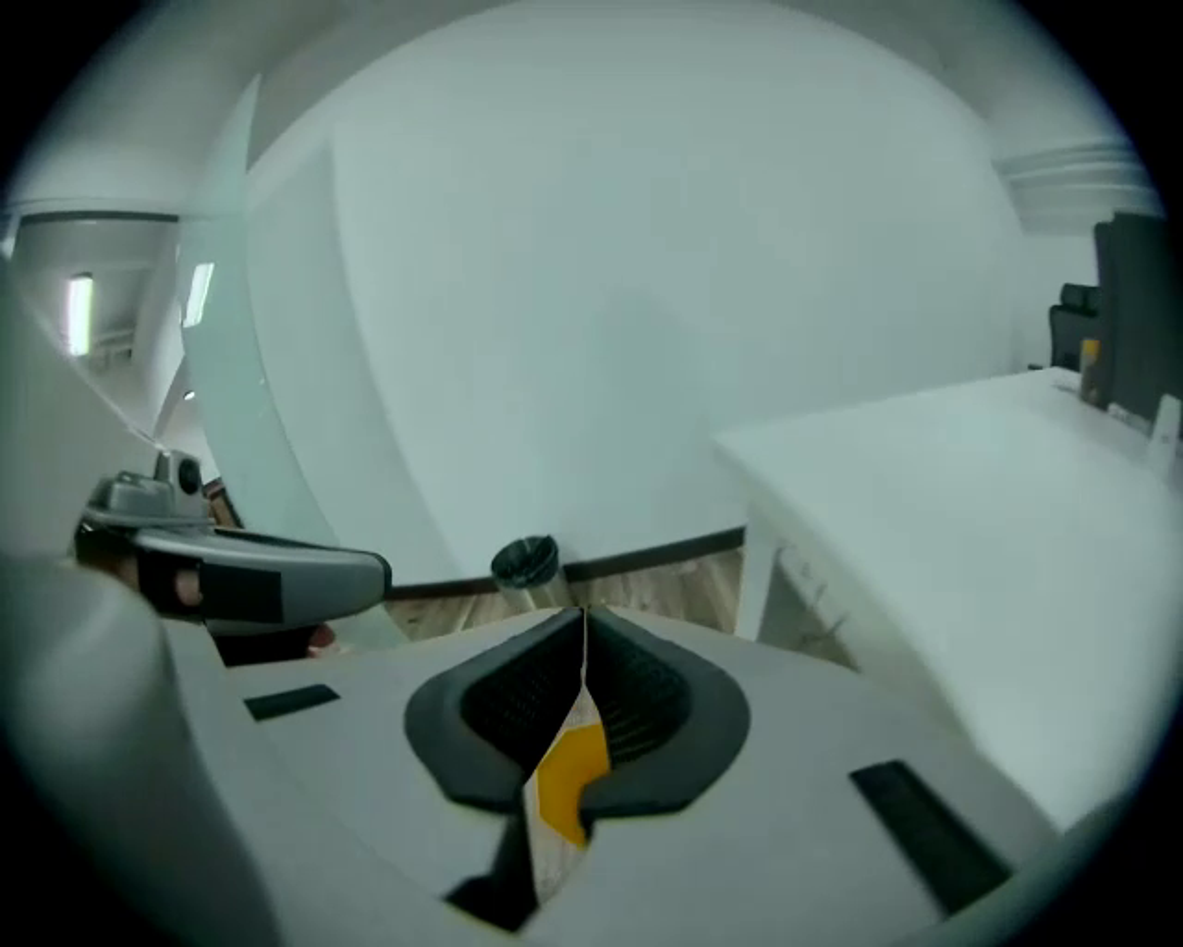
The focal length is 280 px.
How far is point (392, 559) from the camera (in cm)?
114.5
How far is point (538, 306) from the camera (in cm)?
78.1
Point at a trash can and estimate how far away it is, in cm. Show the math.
Location: (527, 553)
Edges: (497, 585), (559, 568)
Span in pixels = √((559 - 497)² + (585 - 568)²) = 64 px
True span ≈ 21.0 cm
Depth = focal length × true span / span in pixels = 280 × 21.0 / 64 = 91.9 cm
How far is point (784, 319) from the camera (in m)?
0.761
